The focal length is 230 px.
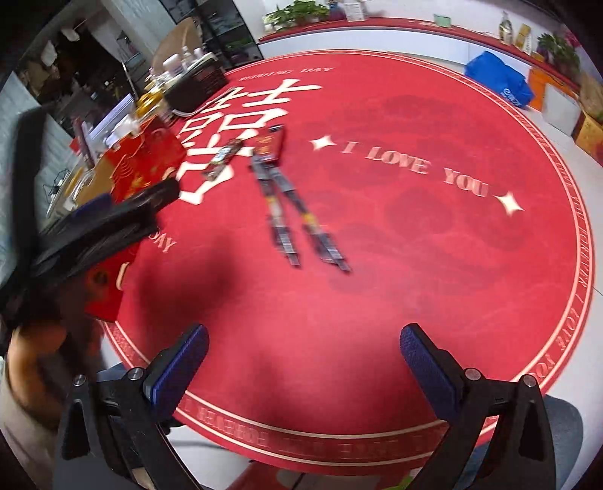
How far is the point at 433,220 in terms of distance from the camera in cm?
15.3

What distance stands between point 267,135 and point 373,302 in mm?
214

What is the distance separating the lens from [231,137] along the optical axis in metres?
0.29

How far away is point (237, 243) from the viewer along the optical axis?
0.20 meters

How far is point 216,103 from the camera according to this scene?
1.270 ft

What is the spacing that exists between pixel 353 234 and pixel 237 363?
0.13 m

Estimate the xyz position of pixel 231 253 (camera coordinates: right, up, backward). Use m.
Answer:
(-0.063, 0.003, -0.197)

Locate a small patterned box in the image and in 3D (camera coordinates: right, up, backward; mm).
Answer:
(222, 158), at (-98, 119, -250)

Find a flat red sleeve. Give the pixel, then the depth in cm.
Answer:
[270, 145], 23.0 cm

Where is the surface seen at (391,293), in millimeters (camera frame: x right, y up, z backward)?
(57, -24, -144)

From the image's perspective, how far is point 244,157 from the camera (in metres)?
0.25

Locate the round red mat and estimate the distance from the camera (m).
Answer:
[377,302], 0.144 m

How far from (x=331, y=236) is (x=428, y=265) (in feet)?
0.24

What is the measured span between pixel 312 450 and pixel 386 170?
22.5 cm

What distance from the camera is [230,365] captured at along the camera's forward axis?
0.512 ft

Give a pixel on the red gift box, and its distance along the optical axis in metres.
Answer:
[147, 166], 0.254 metres

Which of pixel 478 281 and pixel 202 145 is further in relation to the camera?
pixel 202 145

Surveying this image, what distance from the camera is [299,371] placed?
5.55 inches

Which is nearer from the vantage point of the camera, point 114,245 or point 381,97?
point 114,245

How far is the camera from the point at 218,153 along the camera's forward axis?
0.26 metres
